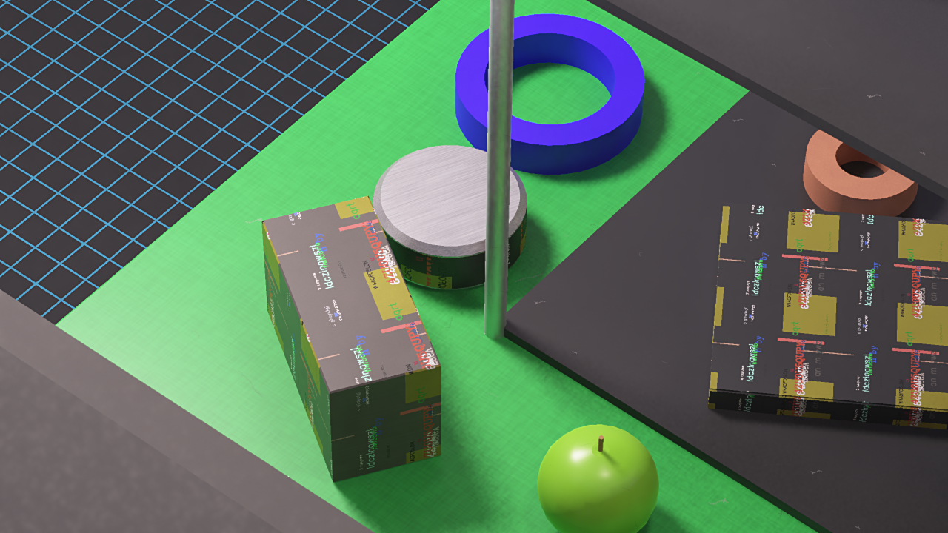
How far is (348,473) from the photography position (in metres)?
1.52

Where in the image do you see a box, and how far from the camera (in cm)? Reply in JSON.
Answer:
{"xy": [352, 338], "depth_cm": 149.7}

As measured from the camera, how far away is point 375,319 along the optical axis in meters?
1.51

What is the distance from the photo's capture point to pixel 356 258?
1534mm

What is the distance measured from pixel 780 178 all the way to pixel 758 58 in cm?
33.4

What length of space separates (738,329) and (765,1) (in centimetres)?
25.8

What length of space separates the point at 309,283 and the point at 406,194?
4.66 inches

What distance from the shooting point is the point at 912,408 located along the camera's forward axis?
153.7 centimetres

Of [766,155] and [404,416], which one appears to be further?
[766,155]

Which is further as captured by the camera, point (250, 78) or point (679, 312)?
point (250, 78)

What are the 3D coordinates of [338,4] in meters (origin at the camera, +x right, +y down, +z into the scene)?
(-0.136, -0.263, 2.956)

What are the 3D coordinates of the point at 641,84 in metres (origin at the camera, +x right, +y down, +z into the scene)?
(0.097, -0.105, 1.695)

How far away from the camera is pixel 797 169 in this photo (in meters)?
1.67

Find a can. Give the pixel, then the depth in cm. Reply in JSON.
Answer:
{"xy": [444, 215], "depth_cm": 160.8}

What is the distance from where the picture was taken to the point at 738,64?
52.66 inches

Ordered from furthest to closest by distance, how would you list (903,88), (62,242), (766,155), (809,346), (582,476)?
(62,242)
(766,155)
(809,346)
(582,476)
(903,88)

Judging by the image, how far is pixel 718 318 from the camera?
157.6 cm

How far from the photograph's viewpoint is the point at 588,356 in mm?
1578

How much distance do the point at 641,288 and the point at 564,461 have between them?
6.72 inches
